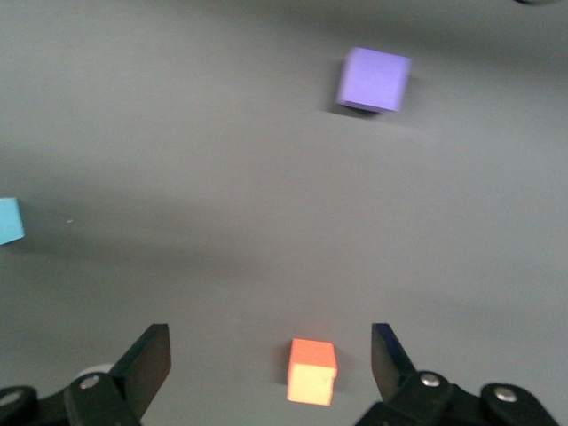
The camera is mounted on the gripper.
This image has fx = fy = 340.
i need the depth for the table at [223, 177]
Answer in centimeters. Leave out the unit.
47.8

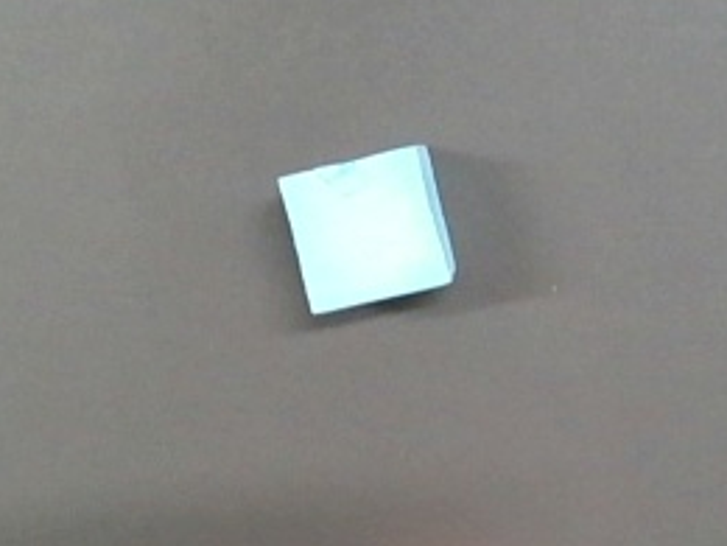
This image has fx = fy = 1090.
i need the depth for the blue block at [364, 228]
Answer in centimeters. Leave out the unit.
45.4

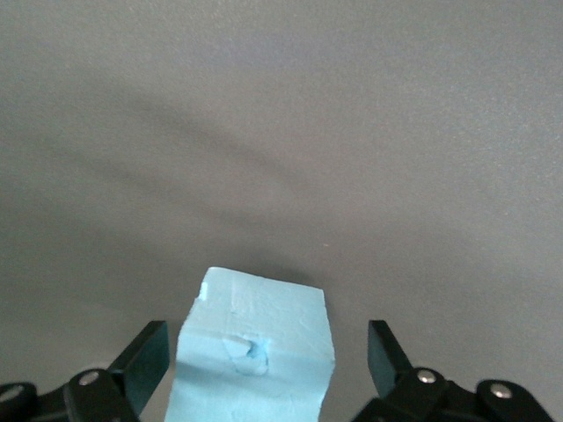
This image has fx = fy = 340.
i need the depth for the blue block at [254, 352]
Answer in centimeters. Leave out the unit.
12.5

